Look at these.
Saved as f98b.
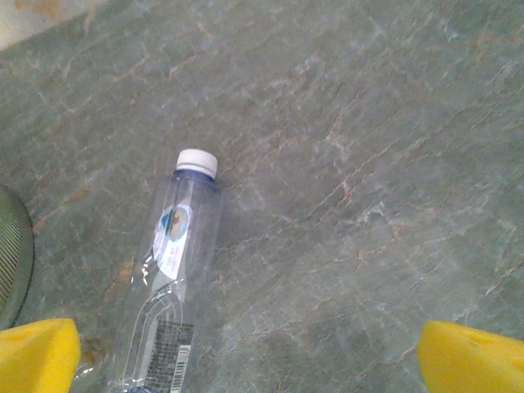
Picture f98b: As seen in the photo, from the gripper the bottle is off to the left.
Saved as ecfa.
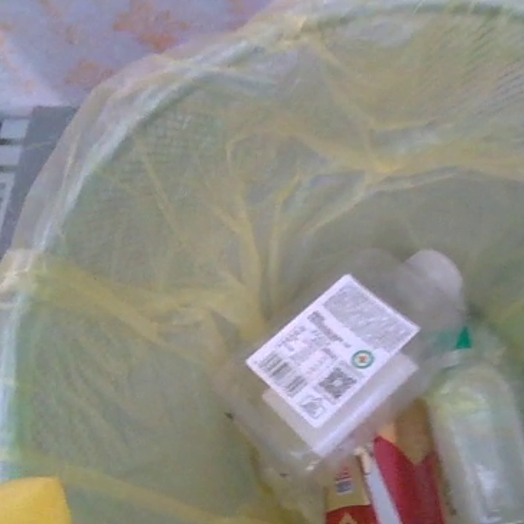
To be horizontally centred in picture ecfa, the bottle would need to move left.
